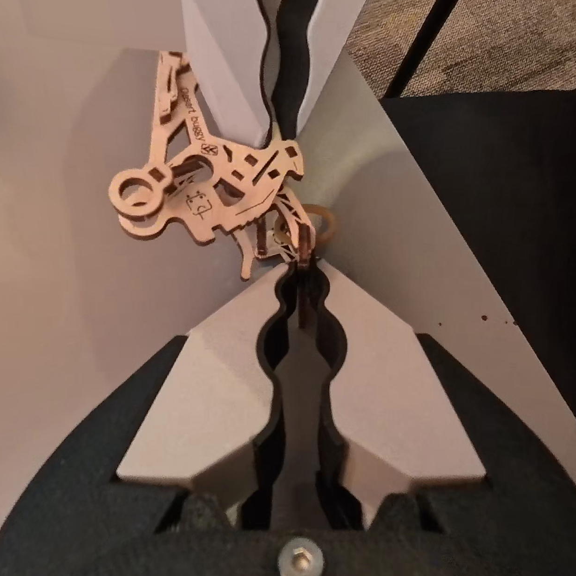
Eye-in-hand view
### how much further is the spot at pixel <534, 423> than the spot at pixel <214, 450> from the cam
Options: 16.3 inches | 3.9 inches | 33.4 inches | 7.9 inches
3.9 inches

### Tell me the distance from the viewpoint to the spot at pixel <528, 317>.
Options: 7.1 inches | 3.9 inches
7.1 inches

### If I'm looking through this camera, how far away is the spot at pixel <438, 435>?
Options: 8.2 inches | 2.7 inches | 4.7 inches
2.7 inches

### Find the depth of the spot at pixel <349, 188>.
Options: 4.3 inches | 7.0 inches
7.0 inches

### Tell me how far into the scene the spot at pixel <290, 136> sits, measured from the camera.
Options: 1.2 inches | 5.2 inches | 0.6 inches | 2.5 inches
5.2 inches

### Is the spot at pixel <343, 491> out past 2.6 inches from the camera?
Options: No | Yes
Yes

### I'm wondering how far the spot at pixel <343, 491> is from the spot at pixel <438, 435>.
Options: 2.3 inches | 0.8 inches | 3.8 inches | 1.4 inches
3.8 inches

